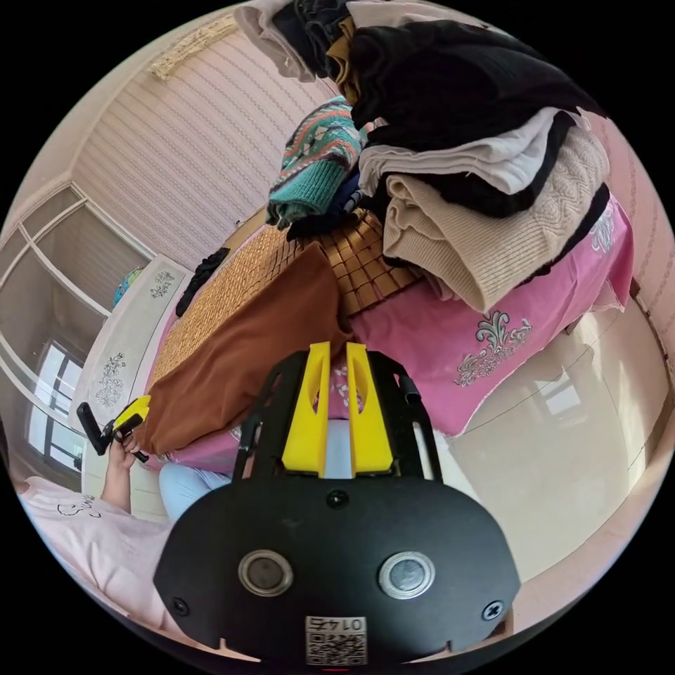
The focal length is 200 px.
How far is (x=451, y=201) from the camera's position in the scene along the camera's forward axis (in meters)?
0.12

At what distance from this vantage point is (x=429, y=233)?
0.471 feet

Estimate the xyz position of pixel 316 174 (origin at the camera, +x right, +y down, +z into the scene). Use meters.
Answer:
(-0.038, -0.304, 0.275)

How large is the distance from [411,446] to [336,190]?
15.46 inches

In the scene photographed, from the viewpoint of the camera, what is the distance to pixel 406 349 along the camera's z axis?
0.662ft

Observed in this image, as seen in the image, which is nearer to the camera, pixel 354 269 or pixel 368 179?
pixel 368 179

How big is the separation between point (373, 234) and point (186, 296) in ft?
4.85

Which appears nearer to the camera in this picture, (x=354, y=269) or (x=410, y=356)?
(x=410, y=356)

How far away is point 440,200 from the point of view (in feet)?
0.41

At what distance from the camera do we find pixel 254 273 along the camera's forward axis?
54.6 centimetres

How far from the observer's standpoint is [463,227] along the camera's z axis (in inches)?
4.50

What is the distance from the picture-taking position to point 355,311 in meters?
0.24

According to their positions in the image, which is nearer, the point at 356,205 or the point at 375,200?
the point at 375,200

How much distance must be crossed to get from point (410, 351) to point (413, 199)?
0.15m

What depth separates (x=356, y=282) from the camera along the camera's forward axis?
26.7cm

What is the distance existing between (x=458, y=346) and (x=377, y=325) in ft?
0.31

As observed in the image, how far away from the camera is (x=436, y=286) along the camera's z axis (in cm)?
18.5

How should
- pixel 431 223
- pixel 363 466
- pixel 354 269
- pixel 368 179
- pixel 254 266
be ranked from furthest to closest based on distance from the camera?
pixel 254 266 > pixel 354 269 > pixel 368 179 > pixel 431 223 > pixel 363 466

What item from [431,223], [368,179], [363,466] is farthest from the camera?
[368,179]

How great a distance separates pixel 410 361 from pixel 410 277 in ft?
0.33

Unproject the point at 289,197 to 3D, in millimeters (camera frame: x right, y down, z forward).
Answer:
(-89, -267, 294)

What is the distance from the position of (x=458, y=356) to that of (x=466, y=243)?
0.13 metres

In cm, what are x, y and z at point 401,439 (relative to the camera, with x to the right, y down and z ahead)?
(2.3, 3.4, 6.4)
